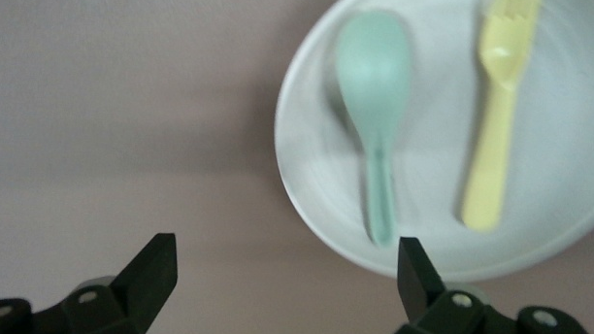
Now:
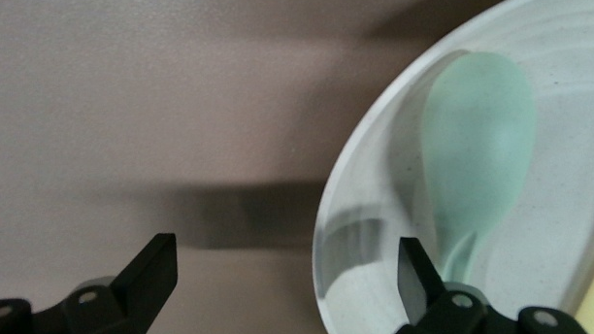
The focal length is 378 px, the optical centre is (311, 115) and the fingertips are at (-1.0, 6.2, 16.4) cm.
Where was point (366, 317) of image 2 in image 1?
[325, 202]
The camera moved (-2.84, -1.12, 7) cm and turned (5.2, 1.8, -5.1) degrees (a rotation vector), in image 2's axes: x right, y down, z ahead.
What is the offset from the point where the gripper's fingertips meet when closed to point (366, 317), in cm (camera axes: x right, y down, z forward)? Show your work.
Match in image 1: (325, 202)
Lens distortion: small
With the camera's turn undone = (325, 202) rotated by (-5.2, -1.8, 5.1) degrees = (304, 239)
Parallax in y = 239 - 317 = -78 px
Pixels from centre = 239 - 115 = 124 px
Depth = (focal length * move down - pixels from centre * move ahead) / parallax = (378 * (-1.12) - 124 * 7) / (-78) = (-423.36 - 868) / (-78) = -1291.36 / (-78) = 16.6 cm
Right of the camera = (x - centre x) * depth / focal length = (366 - 311) * 16.6 / 378 = 2.4 cm
Down from the camera = (y - centre y) * depth / focal length = (317 - 115) * 16.6 / 378 = 8.9 cm
Offset = (right, down, depth) - fingertips = (2.4, 8.9, 16.6) - (-1.0, 6.2, 16.4) = (3.4, 2.7, 0.2) cm
Would closing now pinch that exact spot? no
